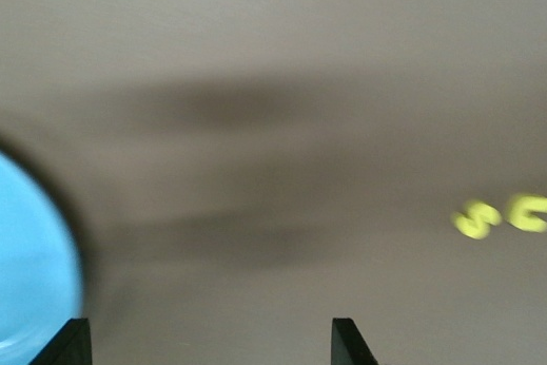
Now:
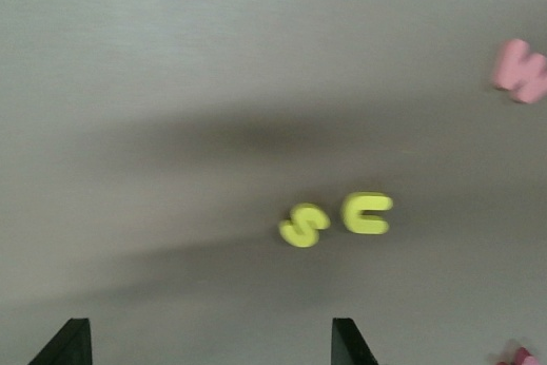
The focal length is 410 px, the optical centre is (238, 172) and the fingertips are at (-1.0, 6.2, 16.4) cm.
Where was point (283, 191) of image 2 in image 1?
[456, 187]
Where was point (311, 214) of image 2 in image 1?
[484, 210]
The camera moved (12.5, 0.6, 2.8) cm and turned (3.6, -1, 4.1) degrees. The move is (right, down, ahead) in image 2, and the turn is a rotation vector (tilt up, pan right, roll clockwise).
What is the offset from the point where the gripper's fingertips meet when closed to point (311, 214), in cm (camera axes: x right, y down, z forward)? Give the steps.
In image 1: (484, 210)
Lens distortion: small
Without the rotation = (484, 210) rotated by (-3.6, 1, -4.1) degrees = (499, 218)
Parallax in x = 499 − 311 = 188 px
Pixels from centre = 499 − 238 = 261 px
Depth = (focal length × move right − pixels from centre × move ahead) ÷ parallax = (410 × 12.5 − 261 × 2.8) ÷ 188 = (5125 − 730.8) ÷ 188 = 4394.2 ÷ 188 = 23.4 cm
Right of the camera = (x − centre x) × depth ÷ focal length = (311 − 238) × 23.4 ÷ 410 = 4.2 cm
Down from the camera = (y − centre y) × depth ÷ focal length = (214 − 172) × 23.4 ÷ 410 = 2.4 cm
Offset = (right, down, depth) − fingertips = (4.2, 2.4, 23.4) − (-1.0, 6.2, 16.4) = (5.2, -3.8, 7.0) cm
If I closed now, would that point be between the fingertips? no
